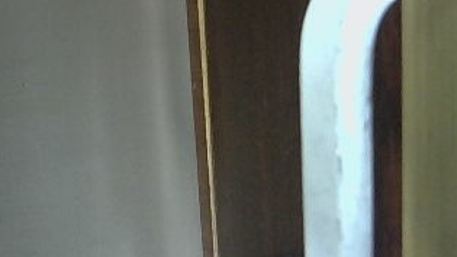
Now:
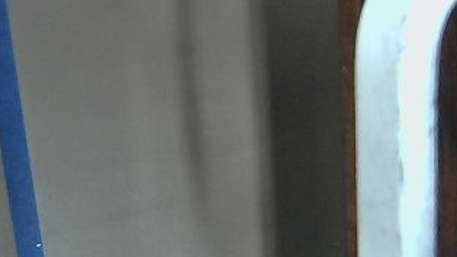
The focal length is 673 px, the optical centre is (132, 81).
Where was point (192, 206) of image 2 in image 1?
[23, 223]
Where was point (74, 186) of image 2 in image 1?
out of view
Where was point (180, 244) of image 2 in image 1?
out of view
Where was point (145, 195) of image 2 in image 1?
out of view
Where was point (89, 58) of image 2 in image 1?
out of view
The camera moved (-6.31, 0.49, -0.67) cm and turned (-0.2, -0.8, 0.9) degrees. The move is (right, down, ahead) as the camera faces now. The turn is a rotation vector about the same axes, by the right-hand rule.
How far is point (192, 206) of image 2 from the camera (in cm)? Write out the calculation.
In image 1: (23, 223)
Lens distortion: small
Corrected for the turn = (23, 223) rotated by (0.2, 0.8, -0.9) degrees = (35, 222)
Shift in x = 35 − 192 = -157 px
Pixels from centre = 35 − 132 = -97 px
Depth = (focal length × move right − pixels from centre × move ahead) ÷ shift = (673 × (-6.31) − (-97) × (-0.67)) ÷ (-157) = (-4246.63 − 64.99) ÷ (-157) = -4311.62 ÷ (-157) = 27.5 cm
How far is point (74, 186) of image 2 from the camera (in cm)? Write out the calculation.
In image 1: out of view, so can't triangulate
Depth by eye ≈ 25.6 cm
